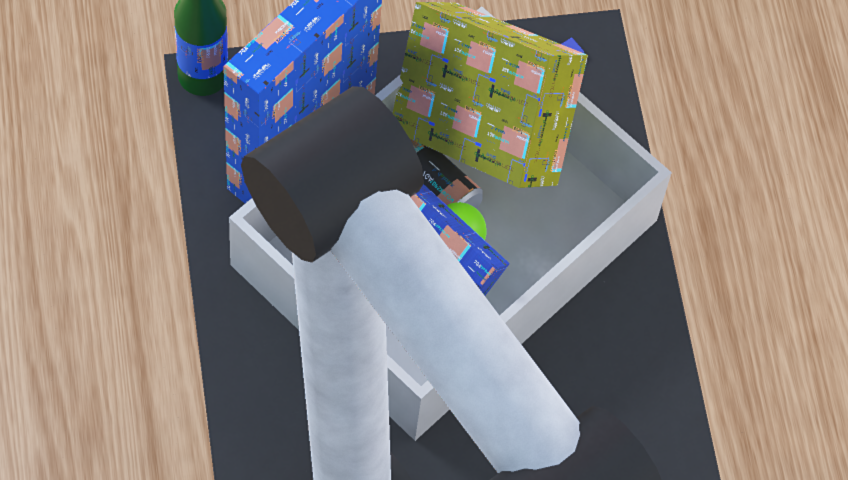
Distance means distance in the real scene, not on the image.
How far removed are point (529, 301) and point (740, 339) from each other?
114.7cm

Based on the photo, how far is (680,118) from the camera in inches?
156.87

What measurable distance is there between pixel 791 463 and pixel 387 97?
1177mm

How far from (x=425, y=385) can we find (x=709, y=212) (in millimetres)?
1325

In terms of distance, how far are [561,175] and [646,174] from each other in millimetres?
134

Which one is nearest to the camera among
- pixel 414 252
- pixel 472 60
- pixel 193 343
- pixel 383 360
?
pixel 414 252

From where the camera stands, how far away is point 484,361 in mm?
2035

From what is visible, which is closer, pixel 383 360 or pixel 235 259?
pixel 383 360

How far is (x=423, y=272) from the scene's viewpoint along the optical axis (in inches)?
80.10

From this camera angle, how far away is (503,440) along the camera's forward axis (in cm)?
204.1

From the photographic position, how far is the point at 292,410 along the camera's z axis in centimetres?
278.8

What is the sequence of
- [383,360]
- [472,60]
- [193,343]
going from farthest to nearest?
[193,343] → [472,60] → [383,360]

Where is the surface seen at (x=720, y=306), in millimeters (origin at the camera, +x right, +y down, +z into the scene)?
(456, 102, 3840)

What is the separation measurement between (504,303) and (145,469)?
98.8cm

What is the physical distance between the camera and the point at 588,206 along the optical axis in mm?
2921

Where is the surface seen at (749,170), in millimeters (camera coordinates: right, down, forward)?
(515, -110, 3949)

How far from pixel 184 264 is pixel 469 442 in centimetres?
113.3

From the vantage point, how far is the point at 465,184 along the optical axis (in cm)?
284.5

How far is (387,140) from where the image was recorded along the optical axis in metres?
2.034

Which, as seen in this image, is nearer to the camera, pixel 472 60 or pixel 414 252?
pixel 414 252

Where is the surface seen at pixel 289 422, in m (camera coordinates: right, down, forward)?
(-0.150, 0.203, 2.781)

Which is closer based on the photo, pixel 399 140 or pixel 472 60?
pixel 399 140

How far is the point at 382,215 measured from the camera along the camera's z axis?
2.034 metres
